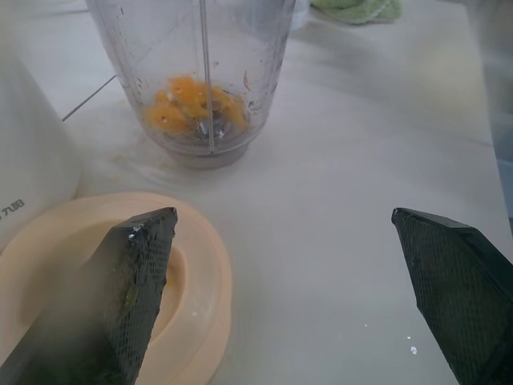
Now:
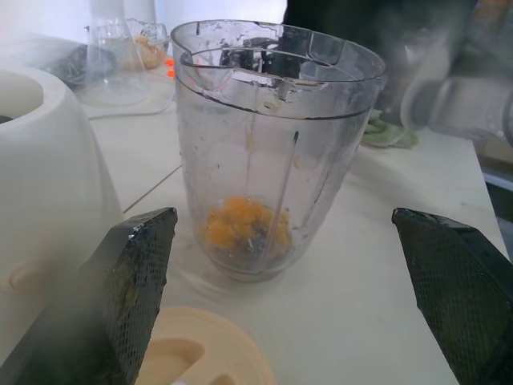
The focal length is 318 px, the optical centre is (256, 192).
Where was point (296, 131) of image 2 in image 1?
out of view
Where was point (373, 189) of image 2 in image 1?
[348, 68]
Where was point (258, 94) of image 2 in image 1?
out of view
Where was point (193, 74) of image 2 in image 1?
out of view
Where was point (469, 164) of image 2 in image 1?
[459, 34]
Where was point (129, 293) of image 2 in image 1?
on the gripper
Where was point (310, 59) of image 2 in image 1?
out of view
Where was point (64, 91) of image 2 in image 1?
out of view
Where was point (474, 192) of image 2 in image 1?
[461, 63]
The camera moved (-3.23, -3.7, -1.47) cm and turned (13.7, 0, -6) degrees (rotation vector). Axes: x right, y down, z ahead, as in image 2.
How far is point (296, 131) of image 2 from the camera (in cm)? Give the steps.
In image 1: out of view, so can't triangulate
Depth by eye ≈ 15.7 cm
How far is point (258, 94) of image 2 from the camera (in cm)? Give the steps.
In image 1: out of view, so can't triangulate
Depth by eye ≈ 14.3 cm
